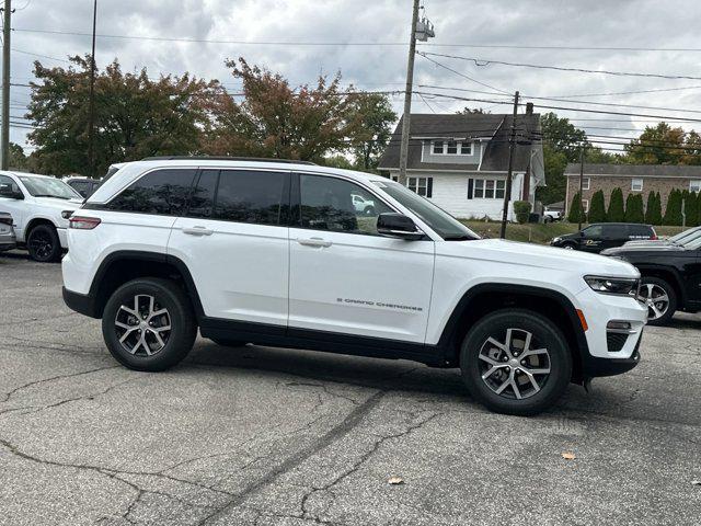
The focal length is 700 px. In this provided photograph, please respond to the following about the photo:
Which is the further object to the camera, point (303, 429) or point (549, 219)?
point (549, 219)

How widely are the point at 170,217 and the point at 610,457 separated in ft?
13.0

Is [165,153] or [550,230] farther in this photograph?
[550,230]

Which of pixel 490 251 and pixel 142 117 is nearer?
pixel 490 251

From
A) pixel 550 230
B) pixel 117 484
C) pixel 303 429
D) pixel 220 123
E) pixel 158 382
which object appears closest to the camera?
pixel 117 484

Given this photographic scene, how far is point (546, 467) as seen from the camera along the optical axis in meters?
4.27

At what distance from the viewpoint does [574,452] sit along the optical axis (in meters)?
4.57

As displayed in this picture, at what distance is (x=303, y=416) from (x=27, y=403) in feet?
6.66

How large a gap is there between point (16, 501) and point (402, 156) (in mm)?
23696

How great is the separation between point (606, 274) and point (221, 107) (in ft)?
91.9

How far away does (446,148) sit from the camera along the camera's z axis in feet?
157

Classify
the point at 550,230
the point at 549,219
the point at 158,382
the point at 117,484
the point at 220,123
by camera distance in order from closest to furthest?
the point at 117,484
the point at 158,382
the point at 220,123
the point at 550,230
the point at 549,219

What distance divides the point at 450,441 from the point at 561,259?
5.29 feet

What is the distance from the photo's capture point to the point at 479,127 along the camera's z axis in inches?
1902

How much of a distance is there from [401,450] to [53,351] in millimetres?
4098

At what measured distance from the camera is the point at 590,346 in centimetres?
516

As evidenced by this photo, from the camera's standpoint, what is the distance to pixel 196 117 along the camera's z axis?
37.6 m

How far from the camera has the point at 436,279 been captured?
540 cm

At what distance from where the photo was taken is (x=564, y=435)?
4926mm

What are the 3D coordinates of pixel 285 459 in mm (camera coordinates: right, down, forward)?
(-389, 1175, 4207)

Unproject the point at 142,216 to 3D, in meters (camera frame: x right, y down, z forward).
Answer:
(-1.82, -0.41, 6.17)

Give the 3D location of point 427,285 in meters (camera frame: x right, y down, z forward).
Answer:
(0.59, 0.17, 5.41)

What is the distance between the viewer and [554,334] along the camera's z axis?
5.18 metres
